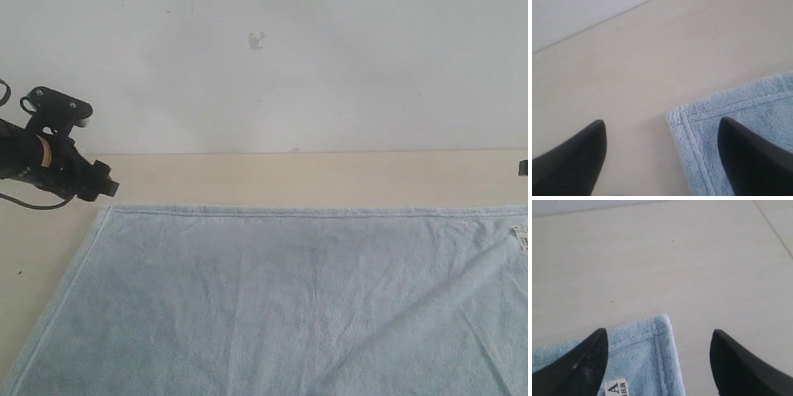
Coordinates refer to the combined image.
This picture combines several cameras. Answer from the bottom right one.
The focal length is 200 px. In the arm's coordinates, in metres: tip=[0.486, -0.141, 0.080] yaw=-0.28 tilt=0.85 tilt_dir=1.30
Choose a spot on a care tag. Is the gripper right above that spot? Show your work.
Care tag: at (617, 388)
Going straight down, the gripper lands at: (659, 365)
Gap right in the image ≈ -0.040 m
Gap up in the image ≈ -0.021 m
Image right, in the arm's axes = (cos(yaw), sin(yaw)) = (cos(-0.28), sin(-0.28)) = (0.961, -0.276)
Image up, in the arm's axes = (-sin(yaw), cos(yaw)) = (0.276, 0.961)
Move = gap right · image right + gap up · image up = -0.040 · (0.961, -0.276) + (-0.021) · (0.276, 0.961) = (-0.044, -0.009) m
New position = tip + move = (0.486, -0.141) + (-0.044, -0.009) = (0.442, -0.150) m
Length of the move = √((-0.044)² + (-0.009)²) = 0.045 m
Lined up (within 0.02 m)? 0.045 ≥ 0.02, so no
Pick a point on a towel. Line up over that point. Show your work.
Towel: at (641, 342)
Going straight down, the gripper lands at: (659, 365)
Gap right in the image ≈ -0.020 m
Gap up in the image ≈ 0.022 m
Image right, in the arm's axes = (cos(yaw), sin(yaw)) = (cos(-0.28), sin(-0.28)) = (0.961, -0.276)
Image up, in the arm's axes = (-sin(yaw), cos(yaw)) = (0.276, 0.961)
Move = gap right · image right + gap up · image up = -0.020 · (0.961, -0.276) + 0.022 · (0.276, 0.961) = (-0.013, 0.027) m
New position = tip + move = (0.486, -0.141) + (-0.013, 0.027) = (0.473, -0.114) m
Length of the move = √((-0.013)² + 0.027²) = 0.030 m
Lined up before moving (within 0.02 m)? 0.030 ≥ 0.02, so no
